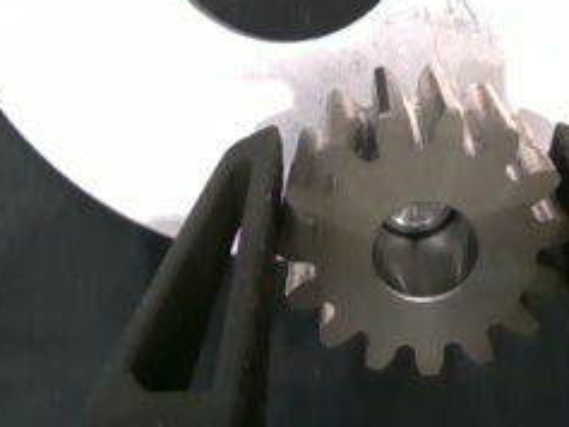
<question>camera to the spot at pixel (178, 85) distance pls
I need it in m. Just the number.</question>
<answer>0.155</answer>
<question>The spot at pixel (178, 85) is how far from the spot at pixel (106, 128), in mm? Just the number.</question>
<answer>18</answer>
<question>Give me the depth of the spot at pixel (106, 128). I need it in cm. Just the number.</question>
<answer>15.9</answer>
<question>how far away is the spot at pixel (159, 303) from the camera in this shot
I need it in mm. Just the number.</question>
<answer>87</answer>
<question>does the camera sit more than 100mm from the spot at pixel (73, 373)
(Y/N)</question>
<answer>Y</answer>
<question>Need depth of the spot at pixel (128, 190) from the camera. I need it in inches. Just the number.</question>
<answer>6.4</answer>
